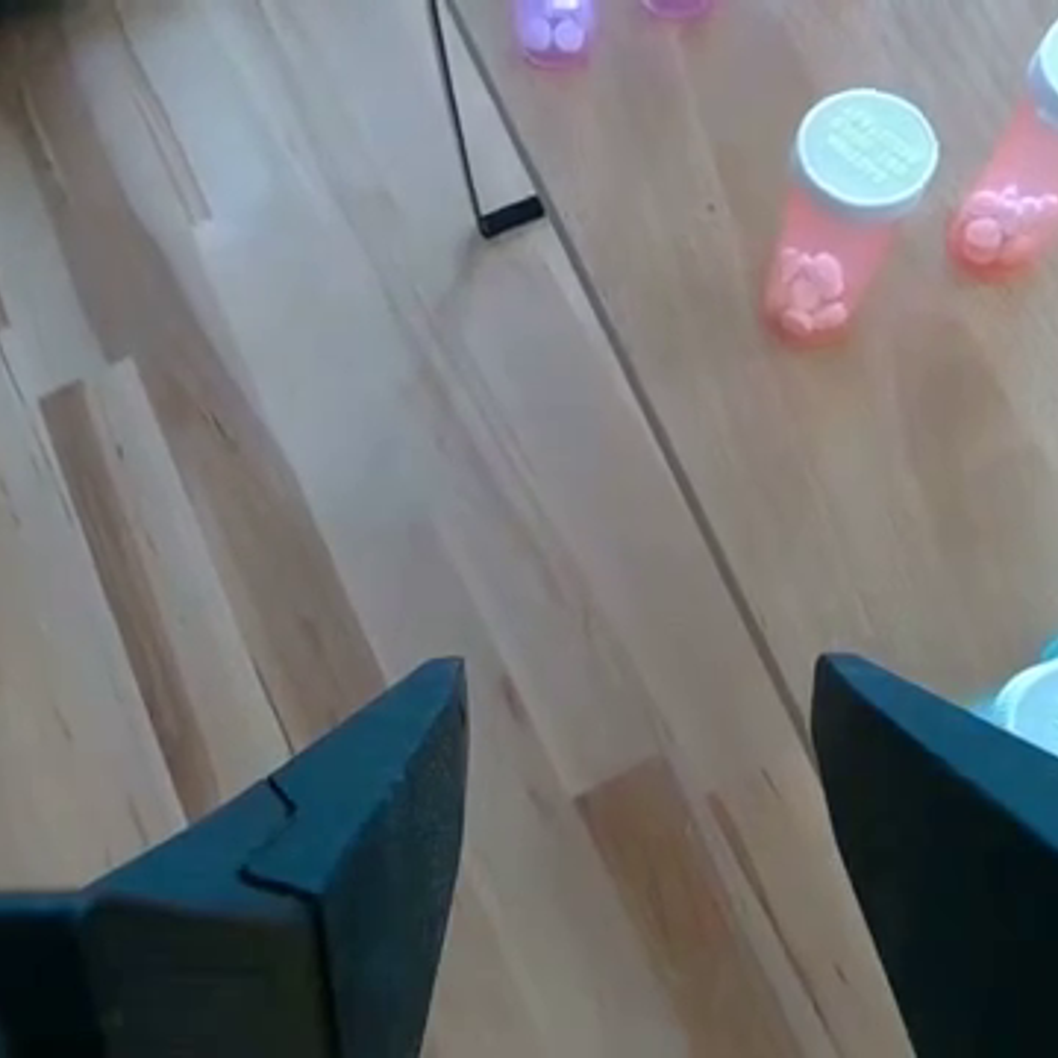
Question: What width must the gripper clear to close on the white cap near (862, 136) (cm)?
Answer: 3

